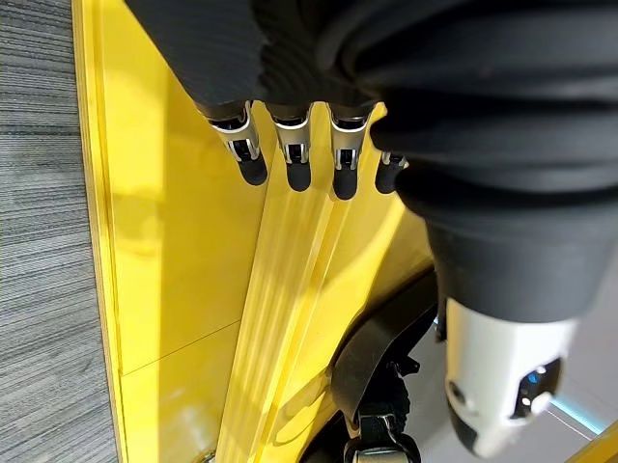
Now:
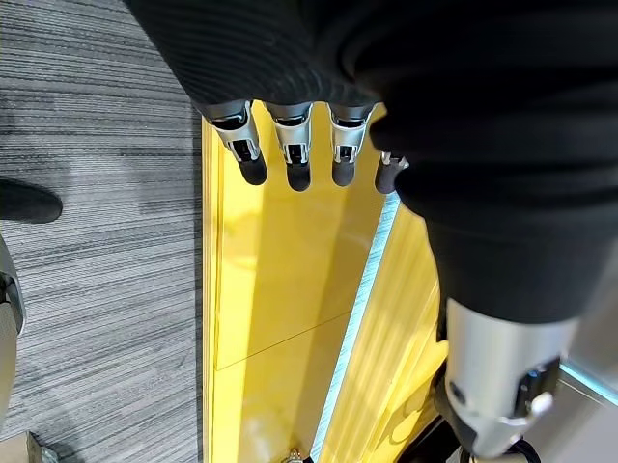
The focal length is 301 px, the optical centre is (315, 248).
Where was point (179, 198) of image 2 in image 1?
[66, 184]
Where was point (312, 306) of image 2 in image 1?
[234, 299]
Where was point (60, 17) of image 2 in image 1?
out of view
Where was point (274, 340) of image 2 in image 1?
[192, 337]
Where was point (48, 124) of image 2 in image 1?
out of view
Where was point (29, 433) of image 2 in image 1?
out of view
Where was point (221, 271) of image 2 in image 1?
[116, 270]
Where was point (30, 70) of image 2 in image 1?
out of view
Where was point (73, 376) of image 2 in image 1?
out of view
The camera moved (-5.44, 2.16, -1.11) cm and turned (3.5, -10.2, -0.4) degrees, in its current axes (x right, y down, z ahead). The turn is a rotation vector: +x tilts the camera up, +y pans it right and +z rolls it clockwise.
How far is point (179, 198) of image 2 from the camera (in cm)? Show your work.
Same point in image 1: (66, 184)
Lens distortion: small
With the camera's turn undone = (66, 184) rotated by (-3.5, 10.2, 0.4) degrees = (148, 208)
Parallax in x = 148 - 179 = -31 px
Pixels from centre = 148 - 315 = -167 px
Depth = (focal length · move right - pixels from centre · move ahead) / parallax = (301 · (-5.44) - (-167) · (-1.11)) / (-31) = (-1637.44 - 185.37) / (-31) = -1822.81 / (-31) = 58.8 cm
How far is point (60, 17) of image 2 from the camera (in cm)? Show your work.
Same point in image 1: out of view, so can't triangulate
Estimated depth ≈ 40.8 cm
